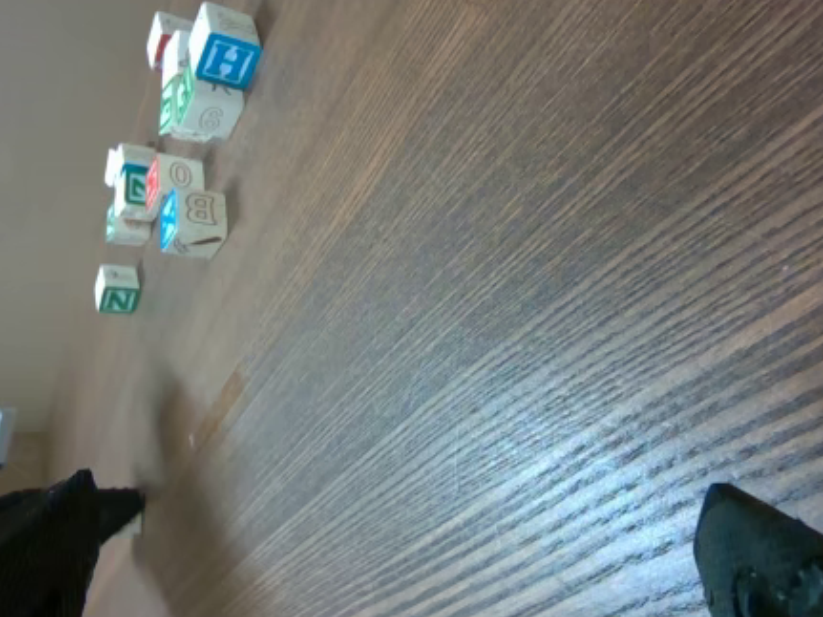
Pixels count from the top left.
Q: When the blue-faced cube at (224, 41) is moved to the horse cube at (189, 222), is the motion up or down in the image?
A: down
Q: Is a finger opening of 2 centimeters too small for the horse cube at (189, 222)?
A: yes
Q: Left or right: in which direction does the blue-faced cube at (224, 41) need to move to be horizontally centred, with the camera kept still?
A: right
